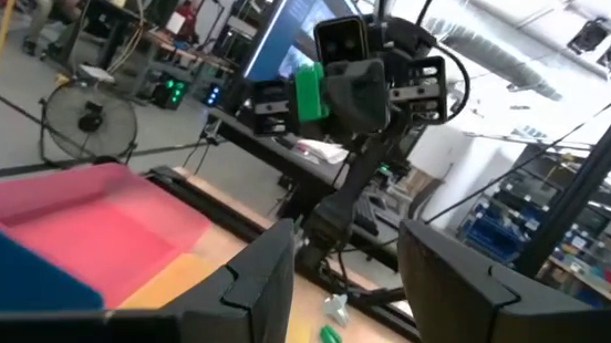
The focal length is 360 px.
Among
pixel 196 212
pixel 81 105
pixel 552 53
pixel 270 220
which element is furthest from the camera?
pixel 552 53

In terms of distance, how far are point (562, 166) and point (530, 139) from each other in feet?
1.896

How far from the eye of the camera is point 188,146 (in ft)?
12.468

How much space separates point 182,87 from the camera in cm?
470.8

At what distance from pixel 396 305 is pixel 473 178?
4.691m

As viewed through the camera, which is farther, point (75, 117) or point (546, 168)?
point (546, 168)

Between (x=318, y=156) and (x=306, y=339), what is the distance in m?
0.807

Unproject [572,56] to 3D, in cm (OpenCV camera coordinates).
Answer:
(302.7, -129.8, 397.4)

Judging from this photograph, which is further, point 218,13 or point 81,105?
point 218,13

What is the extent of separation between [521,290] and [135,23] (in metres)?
4.634

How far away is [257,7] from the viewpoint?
16.654 ft

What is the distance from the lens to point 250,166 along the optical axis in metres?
4.184

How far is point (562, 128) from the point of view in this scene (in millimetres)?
4648

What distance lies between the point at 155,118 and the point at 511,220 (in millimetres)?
4948

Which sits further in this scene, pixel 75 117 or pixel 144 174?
pixel 75 117

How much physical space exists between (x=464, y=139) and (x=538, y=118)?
0.982 metres

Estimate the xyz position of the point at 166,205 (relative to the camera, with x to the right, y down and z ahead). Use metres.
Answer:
(-0.223, 0.054, 0.577)

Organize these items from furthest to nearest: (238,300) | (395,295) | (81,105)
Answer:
(81,105), (395,295), (238,300)

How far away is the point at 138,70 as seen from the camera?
164.53 inches

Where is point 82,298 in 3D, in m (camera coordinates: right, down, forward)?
(-0.199, 0.113, 0.320)

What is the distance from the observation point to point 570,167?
474.8 centimetres

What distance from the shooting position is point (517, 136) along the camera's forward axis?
4.815 metres

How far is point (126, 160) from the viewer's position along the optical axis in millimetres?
2670
